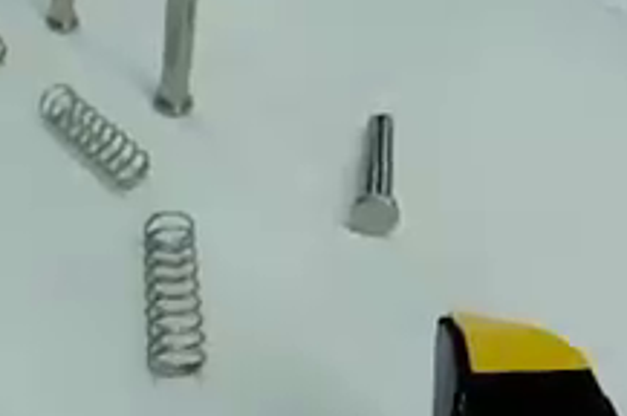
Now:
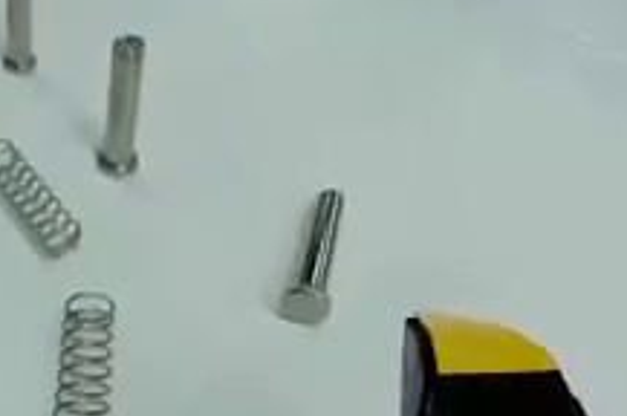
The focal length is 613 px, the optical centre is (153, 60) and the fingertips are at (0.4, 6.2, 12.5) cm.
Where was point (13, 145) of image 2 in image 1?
[71, 89]
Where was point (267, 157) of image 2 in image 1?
[314, 93]
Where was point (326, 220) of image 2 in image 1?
[380, 142]
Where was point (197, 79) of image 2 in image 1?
[236, 36]
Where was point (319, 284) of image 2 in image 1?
[384, 192]
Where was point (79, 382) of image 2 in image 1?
[166, 301]
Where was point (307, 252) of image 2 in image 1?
[367, 169]
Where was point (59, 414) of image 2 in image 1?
[152, 330]
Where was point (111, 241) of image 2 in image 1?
[176, 174]
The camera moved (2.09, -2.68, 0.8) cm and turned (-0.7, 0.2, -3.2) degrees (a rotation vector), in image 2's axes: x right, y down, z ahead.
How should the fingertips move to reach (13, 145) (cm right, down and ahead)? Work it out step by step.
In image 1: (71, 89)
Lens distortion: small
Without the rotation = (71, 89) rotated by (0.7, -0.2, 3.2) degrees = (68, 77)
Shift in y = 77 - 145 = -68 px
Pixels from centre = 77 - 60 = 17 px
Depth = (focal length * move down - pixels from centre * move ahead) / shift = (613 * (-2.68) - 17 * 0.8) / (-68) = (-1642.84 - 13.6) / (-68) = -1656.44 / (-68) = 24.4 cm
Right of the camera ~ -5.7 cm
Down from the camera ~ 3.5 cm
From the fingertips = (right, down, depth) - fingertips = (-5.7, 3.5, 24.4) - (0.4, 6.2, 12.5) = (-6.1, -2.7, 11.9) cm
Between the fingers? no
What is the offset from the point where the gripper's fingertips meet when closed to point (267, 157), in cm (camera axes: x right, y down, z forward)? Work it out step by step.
In image 1: (314, 93)
Lens distortion: small
Without the rotation = (314, 93) rotated by (0.7, -0.2, 3.2) degrees = (310, 94)
Shift in y = 94 - 157 = -63 px
Pixels from centre = 94 - 60 = 34 px
Depth = (focal length * move down - pixels from centre * move ahead) / shift = (613 * (-2.68) - 34 * 0.8) / (-63) = (-1642.84 - 27.2) / (-63) = -1670.04 / (-63) = 26.5 cm
Right of the camera = (x - centre x) * depth / focal length = (267 - 153) * 26.5 / 613 = 4.9 cm
Down from the camera = (y - centre y) * depth / focal length = (157 - 60) * 26.5 / 613 = 4.2 cm
From the fingertips = (right, down, depth) - fingertips = (4.9, 4.2, 26.5) - (0.4, 6.2, 12.5) = (4.5, -2.0, 14.0) cm
Between the fingers? no
